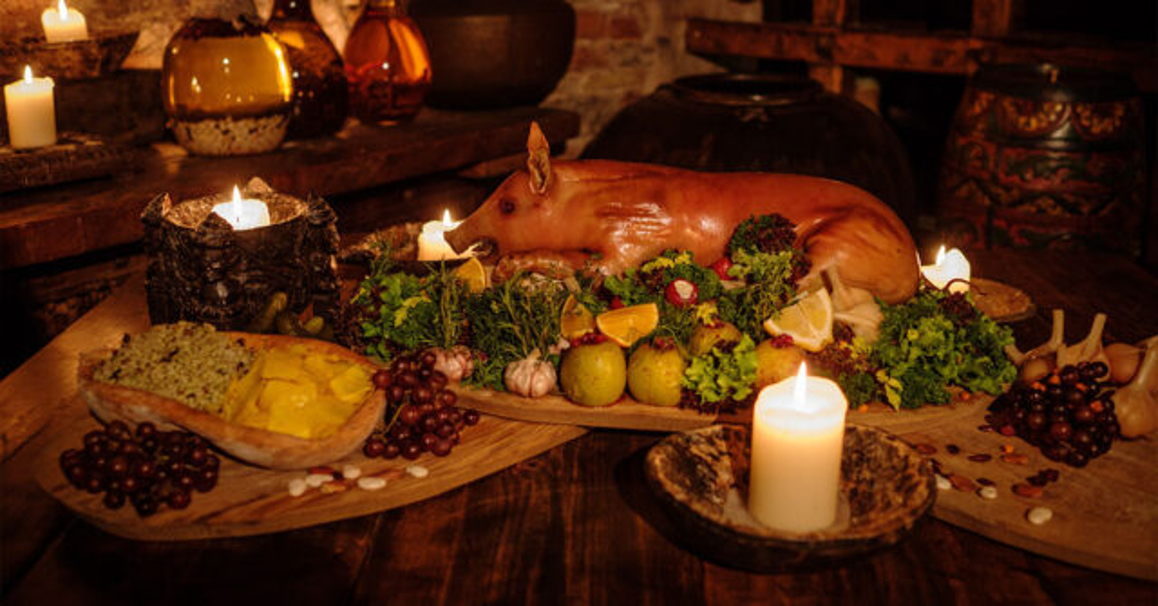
How wide does the bark candle holder seen at x=239, y=259 measure (m)?
=> 0.18
Estimate how far from the lens the ceramic pot seen at x=760, y=132 is. Measure in m.
=> 2.17
Seen from the camera, which is farther off, the bark candle holder seen at x=239, y=259 or the wooden tray under candle seen at x=762, y=549?
=> bark candle holder
What does the white pillar candle seen at x=797, y=453 measure across (m)?
=> 0.07
Regardless of distance from the camera, is the white pillar candle seen at x=797, y=453 or the wooden tray under candle seen at x=762, y=549 bigger?
=> wooden tray under candle
